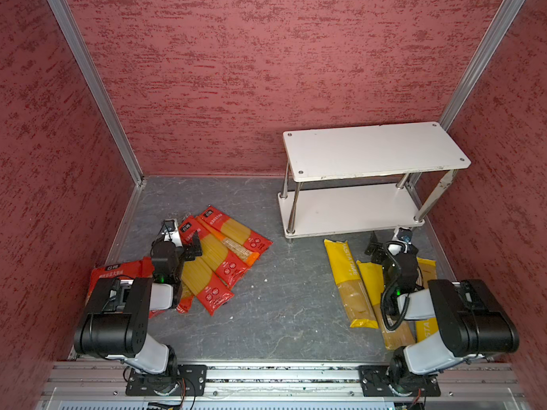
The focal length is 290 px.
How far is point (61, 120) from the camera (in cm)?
79.7
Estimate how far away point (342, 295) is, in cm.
89.8
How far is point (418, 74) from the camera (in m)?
0.916
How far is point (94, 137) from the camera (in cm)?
95.7
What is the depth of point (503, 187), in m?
0.806
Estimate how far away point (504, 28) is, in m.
0.799
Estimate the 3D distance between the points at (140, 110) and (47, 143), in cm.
34.8
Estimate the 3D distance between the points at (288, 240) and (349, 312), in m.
0.304
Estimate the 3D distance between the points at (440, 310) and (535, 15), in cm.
77.8
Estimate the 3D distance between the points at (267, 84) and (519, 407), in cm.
113.3
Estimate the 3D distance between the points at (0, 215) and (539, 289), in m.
1.251
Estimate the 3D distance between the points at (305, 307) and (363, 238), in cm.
35.1
